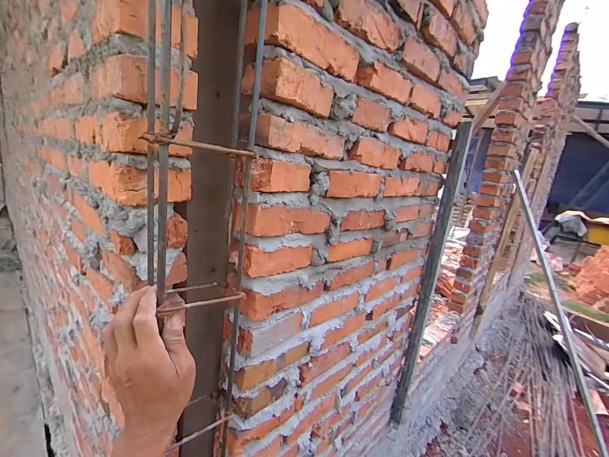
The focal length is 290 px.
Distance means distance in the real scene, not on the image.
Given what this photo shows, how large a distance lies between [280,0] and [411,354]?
101.6 cm

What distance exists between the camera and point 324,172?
0.444 metres

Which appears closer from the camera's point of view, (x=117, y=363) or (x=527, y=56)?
(x=117, y=363)

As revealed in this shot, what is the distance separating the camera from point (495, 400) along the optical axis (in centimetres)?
200.8

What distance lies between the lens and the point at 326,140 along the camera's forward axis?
434 mm

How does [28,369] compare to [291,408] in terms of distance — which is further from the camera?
[28,369]

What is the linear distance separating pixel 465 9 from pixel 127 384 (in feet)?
3.074

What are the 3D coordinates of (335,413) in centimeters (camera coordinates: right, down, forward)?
(7.4, 44.3, 69.6)

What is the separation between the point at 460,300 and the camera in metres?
1.608

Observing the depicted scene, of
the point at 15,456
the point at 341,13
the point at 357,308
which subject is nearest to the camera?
the point at 341,13

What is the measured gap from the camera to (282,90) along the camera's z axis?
0.353 meters

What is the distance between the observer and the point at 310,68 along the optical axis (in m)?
0.382

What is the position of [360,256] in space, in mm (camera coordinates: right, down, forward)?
(117, 58, 604)

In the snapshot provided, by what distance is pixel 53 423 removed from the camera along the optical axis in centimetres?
130.6

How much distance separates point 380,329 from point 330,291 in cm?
32.3

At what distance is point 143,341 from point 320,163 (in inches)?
12.62

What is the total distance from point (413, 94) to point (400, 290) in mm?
509

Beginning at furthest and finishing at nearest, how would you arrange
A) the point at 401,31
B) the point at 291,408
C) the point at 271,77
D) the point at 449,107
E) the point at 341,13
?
the point at 449,107 → the point at 291,408 → the point at 401,31 → the point at 341,13 → the point at 271,77

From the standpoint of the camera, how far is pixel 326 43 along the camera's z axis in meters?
0.385

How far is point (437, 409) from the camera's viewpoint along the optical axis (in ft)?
5.573

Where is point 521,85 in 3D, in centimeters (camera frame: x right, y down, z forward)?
(103.3, -68.0, 138.5)

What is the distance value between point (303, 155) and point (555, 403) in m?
2.714
